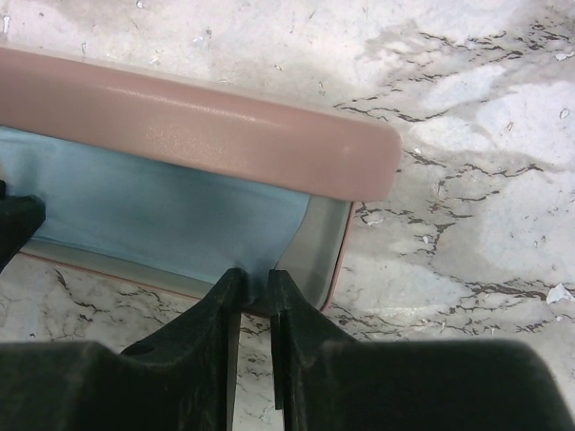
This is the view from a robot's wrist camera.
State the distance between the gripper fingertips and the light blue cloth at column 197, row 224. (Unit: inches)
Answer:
approximately 1.3 in
